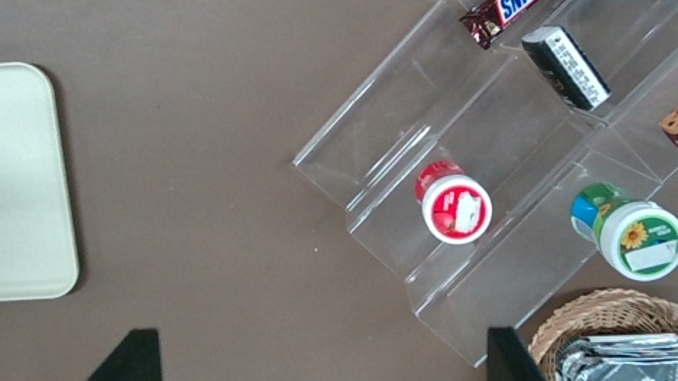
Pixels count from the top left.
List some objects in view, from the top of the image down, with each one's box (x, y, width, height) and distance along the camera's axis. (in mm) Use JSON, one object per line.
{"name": "chocolate bar", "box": [522, 26, 88, 85], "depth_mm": 437}
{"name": "red white round container", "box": [415, 162, 77, 82], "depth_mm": 402}

